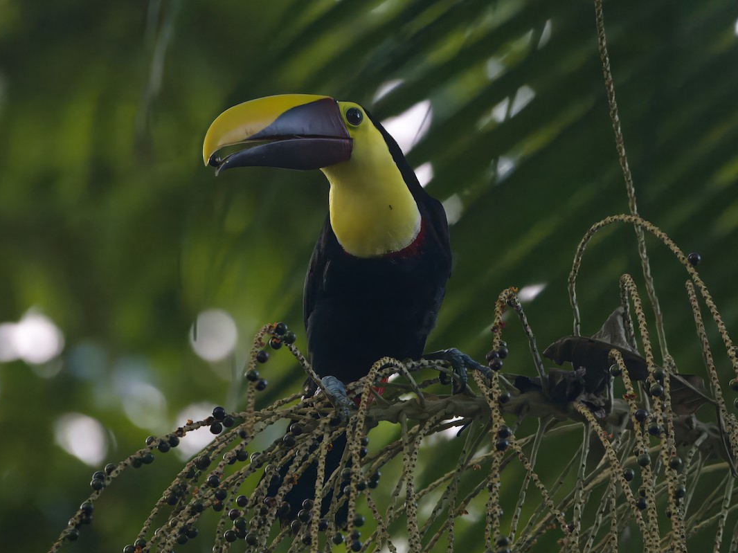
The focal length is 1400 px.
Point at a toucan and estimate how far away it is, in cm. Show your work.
Position in the image: (352, 243)
Edges: (309, 97), (339, 522)
Size in pixels = √((339 - 309)² + (522 - 97)²) = 426 px
True size ≈ 41.0 cm
Depth = focal length × true size / size in pixels = 1400 × 41.0 / 426 = 134.7 cm
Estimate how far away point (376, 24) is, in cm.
112.0
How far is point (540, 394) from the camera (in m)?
0.964
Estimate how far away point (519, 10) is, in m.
1.102
